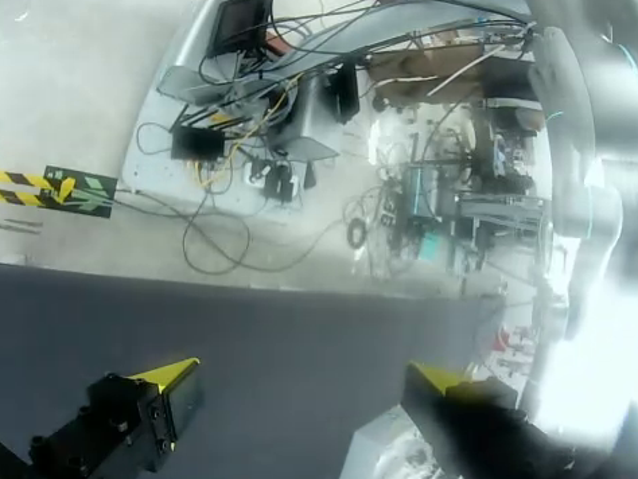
the depth at pixel (416, 124)? (in cm) Just the number. -> 247
Work out which of pixel (288, 201) and pixel (417, 187) is closer to the camera. -> pixel (288, 201)
How far is pixel (497, 326) from me, looking through this camera? (in cm) Just the number. -> 191
Compute the depth of pixel (276, 42) in camera coordinates. (in cm) Just the number. -> 95
